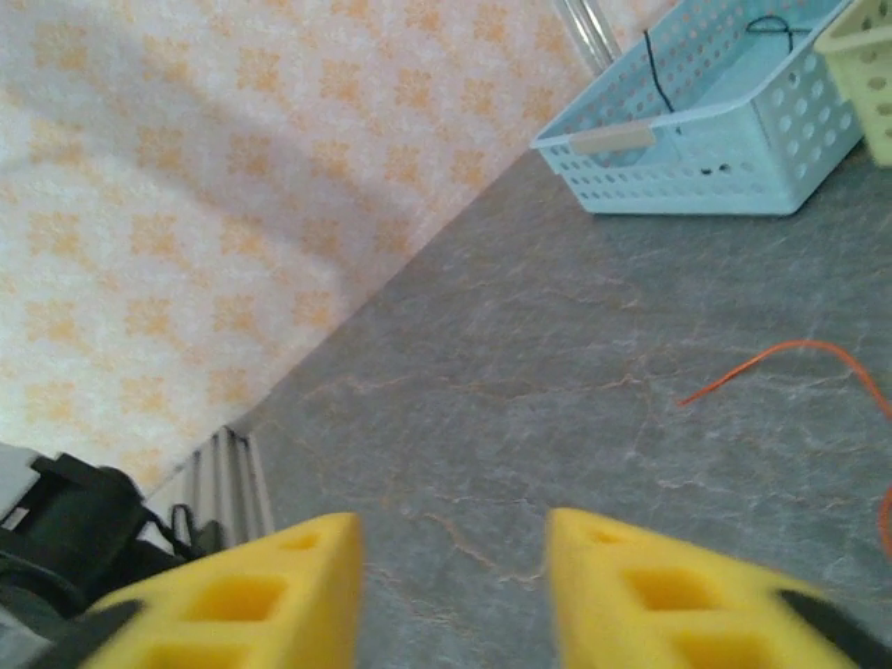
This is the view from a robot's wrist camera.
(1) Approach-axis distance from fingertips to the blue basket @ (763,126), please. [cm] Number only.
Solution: 23.4
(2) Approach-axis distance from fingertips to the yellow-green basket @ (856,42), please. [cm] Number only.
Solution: 21.8
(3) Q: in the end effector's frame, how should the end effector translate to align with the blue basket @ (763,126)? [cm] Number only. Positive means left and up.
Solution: [-16.4, 4.5]
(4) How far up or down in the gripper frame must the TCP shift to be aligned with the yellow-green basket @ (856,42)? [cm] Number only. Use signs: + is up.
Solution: 8.3
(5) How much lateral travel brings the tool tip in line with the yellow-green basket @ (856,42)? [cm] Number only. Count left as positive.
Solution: -18.9
